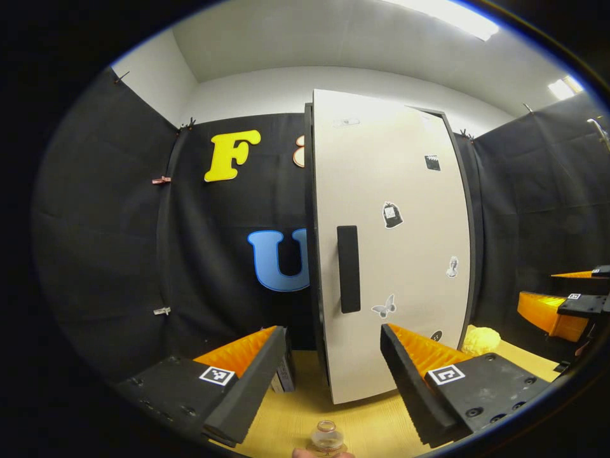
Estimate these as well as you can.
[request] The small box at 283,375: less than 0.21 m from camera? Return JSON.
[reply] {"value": false}
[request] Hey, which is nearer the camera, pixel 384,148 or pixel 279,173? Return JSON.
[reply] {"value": "pixel 384,148"}
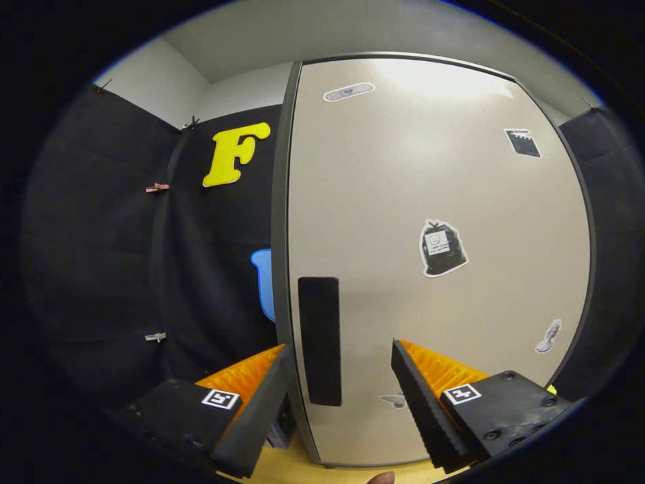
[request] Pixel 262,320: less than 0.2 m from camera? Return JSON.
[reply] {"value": false}
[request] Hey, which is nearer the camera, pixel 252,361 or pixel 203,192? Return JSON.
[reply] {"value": "pixel 252,361"}
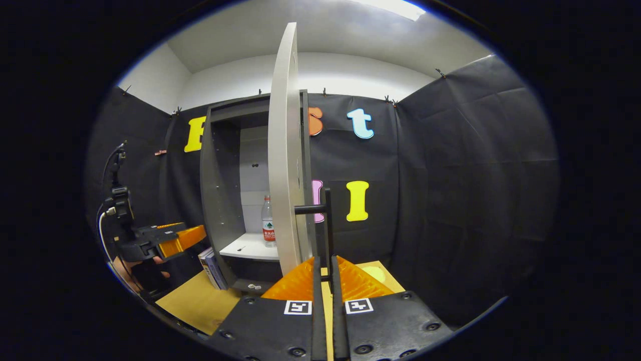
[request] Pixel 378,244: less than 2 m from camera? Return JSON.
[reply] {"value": true}
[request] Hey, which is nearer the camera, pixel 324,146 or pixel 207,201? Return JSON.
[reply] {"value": "pixel 207,201"}
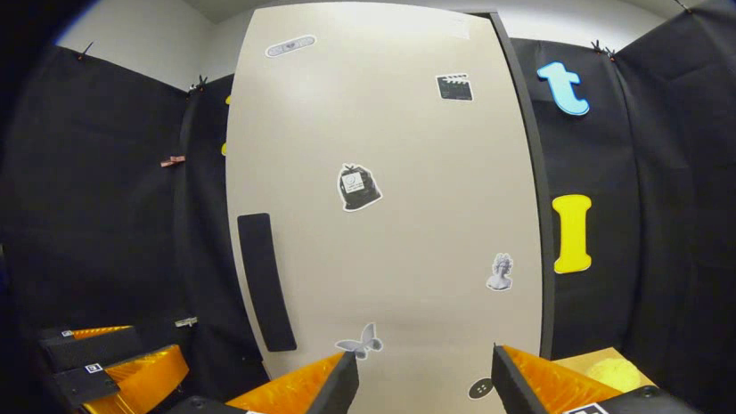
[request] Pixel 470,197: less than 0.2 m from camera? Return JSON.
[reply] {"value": false}
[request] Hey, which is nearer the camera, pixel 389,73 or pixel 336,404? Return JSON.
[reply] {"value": "pixel 336,404"}
